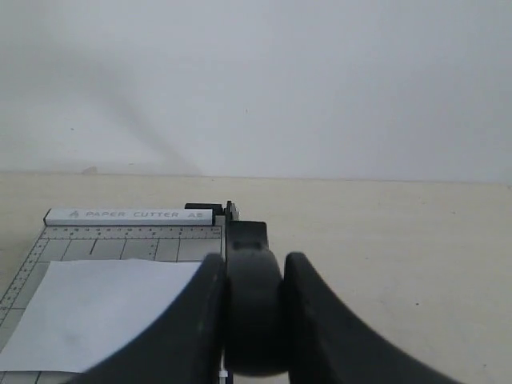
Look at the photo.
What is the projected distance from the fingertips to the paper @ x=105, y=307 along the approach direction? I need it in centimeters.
about 15 cm
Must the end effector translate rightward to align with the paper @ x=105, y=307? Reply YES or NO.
NO
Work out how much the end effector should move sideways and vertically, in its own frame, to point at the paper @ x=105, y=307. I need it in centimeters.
left by 11 cm; down by 13 cm
